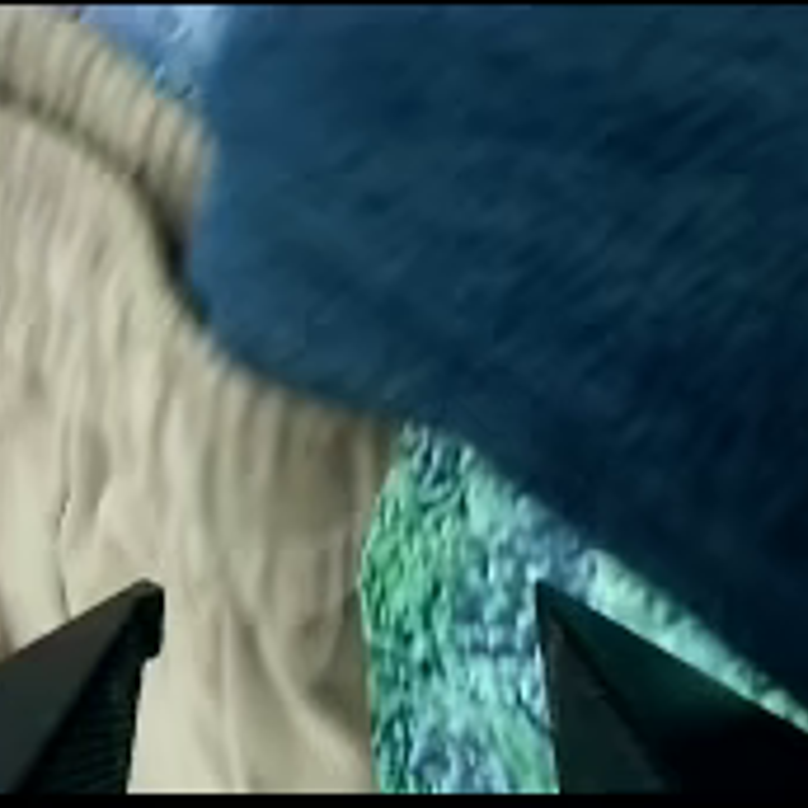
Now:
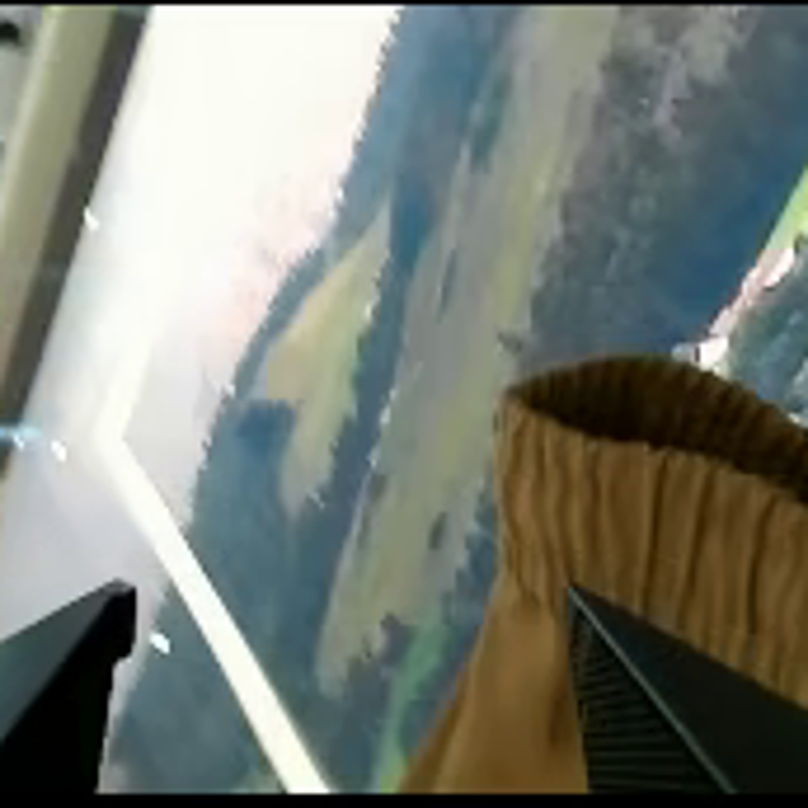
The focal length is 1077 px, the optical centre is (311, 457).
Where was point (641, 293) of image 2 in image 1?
out of view
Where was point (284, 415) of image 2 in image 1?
out of view
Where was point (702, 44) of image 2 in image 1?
out of view
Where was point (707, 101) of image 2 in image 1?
out of view
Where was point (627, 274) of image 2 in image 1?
out of view
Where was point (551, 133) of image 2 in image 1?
out of view
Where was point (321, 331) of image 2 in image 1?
out of view
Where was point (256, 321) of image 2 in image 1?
out of view
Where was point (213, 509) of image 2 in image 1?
out of view
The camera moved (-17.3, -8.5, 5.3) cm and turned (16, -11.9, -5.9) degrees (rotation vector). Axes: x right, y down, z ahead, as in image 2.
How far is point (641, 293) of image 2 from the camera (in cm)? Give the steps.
Same point in image 1: out of view, so can't triangulate
Depth by eye ≈ 34.8 cm
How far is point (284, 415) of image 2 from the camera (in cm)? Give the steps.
Same point in image 1: out of view, so can't triangulate
Depth by eye ≈ 51.4 cm
